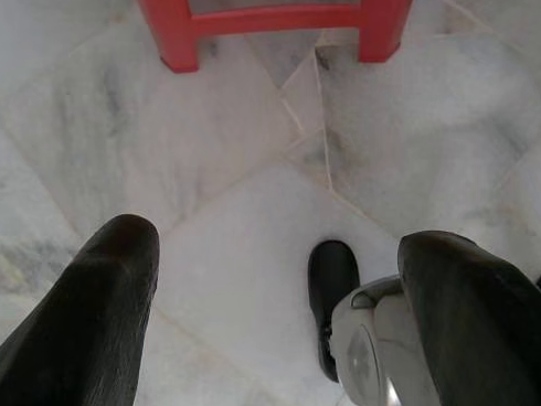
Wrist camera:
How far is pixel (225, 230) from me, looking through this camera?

around 643 millimeters

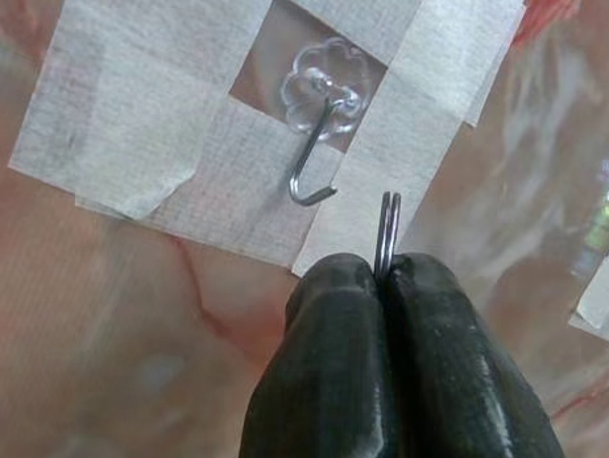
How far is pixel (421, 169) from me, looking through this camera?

around 142 millimeters

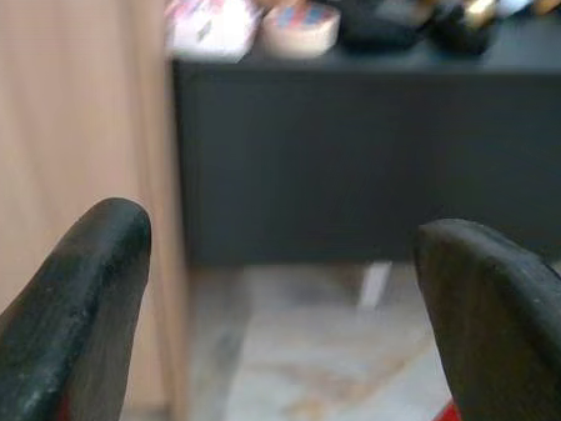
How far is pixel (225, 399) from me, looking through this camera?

around 883 millimeters

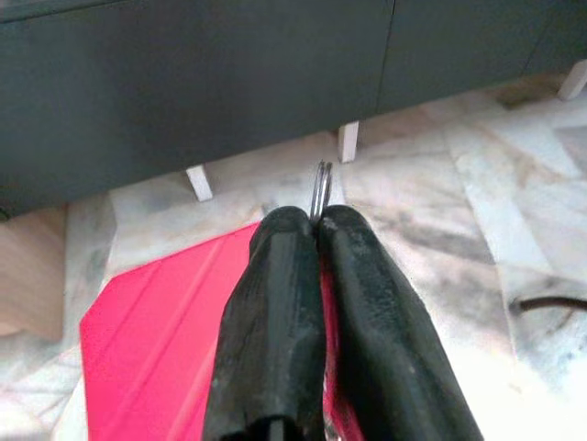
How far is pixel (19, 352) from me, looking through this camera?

around 782 millimeters

